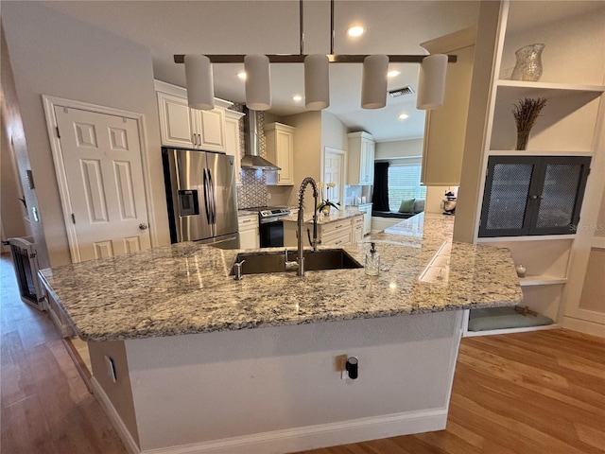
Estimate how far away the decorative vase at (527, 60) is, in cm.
188.9
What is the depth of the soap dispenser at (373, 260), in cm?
128.1
